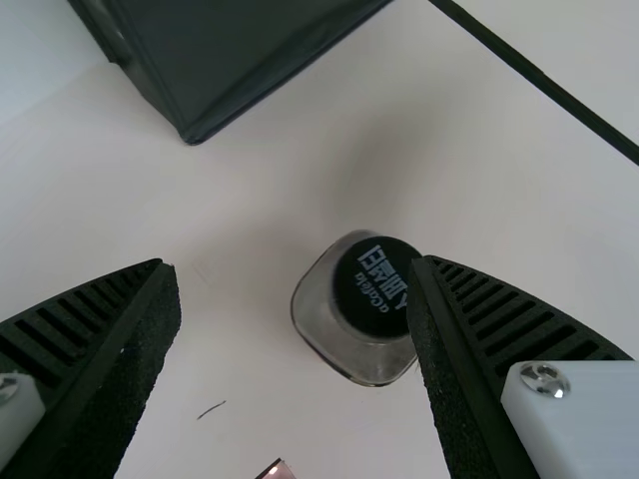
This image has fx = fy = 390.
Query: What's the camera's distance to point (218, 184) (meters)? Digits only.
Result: 0.332
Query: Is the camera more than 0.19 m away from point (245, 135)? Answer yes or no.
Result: yes
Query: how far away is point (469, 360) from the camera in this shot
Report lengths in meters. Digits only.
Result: 0.079
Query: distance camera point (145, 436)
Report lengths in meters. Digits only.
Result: 0.275
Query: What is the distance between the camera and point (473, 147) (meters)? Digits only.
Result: 0.342
